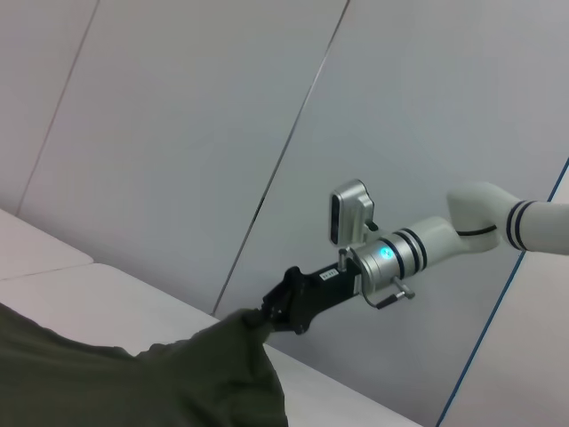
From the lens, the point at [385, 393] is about 0.798 metres away.
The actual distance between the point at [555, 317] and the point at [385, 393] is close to 0.261 metres.
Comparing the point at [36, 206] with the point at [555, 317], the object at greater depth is the point at [36, 206].
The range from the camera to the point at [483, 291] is 0.769 metres.
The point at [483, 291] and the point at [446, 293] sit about 0.049 metres from each other.
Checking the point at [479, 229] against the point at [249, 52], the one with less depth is the point at [479, 229].
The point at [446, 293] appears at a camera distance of 0.778 metres.
